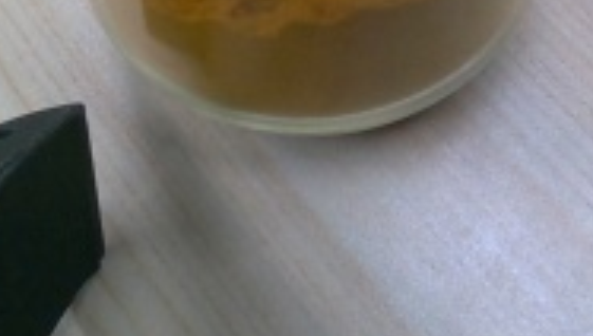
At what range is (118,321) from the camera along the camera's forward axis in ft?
0.40

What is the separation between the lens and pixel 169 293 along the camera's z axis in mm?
123

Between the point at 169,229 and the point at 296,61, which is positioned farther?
the point at 169,229

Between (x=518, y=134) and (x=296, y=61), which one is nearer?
(x=296, y=61)

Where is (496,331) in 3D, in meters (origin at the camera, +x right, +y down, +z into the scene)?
(0.033, 0.027, 0.116)

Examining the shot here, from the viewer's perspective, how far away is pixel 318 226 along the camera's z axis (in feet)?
0.41

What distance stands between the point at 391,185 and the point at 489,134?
2.1cm

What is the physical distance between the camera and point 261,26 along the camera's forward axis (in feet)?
0.33

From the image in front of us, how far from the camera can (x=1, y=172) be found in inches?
3.04

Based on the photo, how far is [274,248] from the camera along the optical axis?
0.12 m

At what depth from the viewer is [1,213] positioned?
0.08 meters

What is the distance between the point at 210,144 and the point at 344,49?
3.8 centimetres

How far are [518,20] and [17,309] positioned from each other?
3.97 inches

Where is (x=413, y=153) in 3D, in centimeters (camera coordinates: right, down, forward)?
(2.2, -0.3, 12.8)

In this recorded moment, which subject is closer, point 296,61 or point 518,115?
point 296,61

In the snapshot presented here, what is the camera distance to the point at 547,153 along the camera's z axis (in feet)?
0.41

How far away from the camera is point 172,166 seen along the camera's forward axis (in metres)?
0.13

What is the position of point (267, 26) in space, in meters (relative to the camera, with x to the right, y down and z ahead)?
(-0.004, -0.021, 0.101)

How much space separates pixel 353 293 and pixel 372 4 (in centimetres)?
5.0
